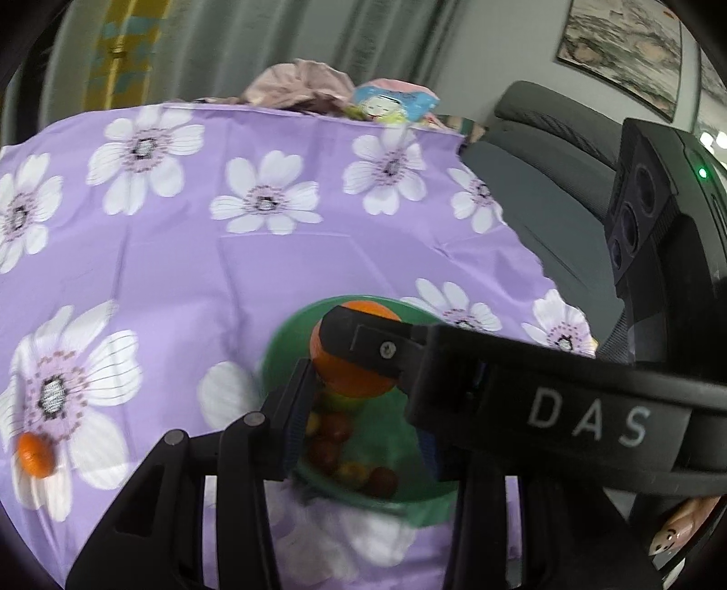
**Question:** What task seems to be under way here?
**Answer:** The gripper seems to be moving fruit into or out of a green bowl.

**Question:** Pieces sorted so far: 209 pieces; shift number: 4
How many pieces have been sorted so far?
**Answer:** 209 pieces

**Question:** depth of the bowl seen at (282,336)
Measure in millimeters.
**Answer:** 220 millimeters

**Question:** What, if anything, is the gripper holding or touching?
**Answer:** A round orange fruit

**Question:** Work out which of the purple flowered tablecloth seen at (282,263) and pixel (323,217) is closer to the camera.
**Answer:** the purple flowered tablecloth seen at (282,263)

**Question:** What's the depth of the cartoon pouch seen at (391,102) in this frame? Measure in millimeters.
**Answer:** 583 millimeters

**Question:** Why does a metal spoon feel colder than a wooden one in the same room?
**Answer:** Metal conducts heat away from your hand faster than wood does.

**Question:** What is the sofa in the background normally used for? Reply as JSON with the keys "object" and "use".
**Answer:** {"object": "sofa", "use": "sitting or lounging on"}

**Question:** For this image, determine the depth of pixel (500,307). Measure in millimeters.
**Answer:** 552 millimeters

